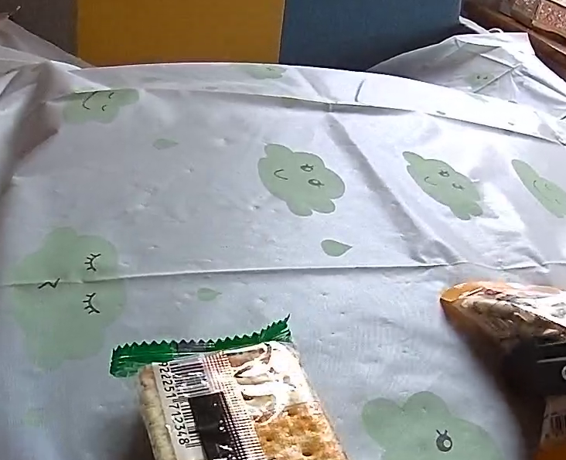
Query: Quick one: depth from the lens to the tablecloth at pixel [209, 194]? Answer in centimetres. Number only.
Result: 22.6
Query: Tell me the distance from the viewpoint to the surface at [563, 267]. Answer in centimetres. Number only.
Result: 23.9
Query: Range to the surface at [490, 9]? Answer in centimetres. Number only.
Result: 110.0
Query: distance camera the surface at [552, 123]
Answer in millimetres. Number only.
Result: 450
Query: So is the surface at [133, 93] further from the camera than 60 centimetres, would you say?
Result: Nope
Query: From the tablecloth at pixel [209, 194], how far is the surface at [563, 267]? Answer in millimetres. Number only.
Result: 197
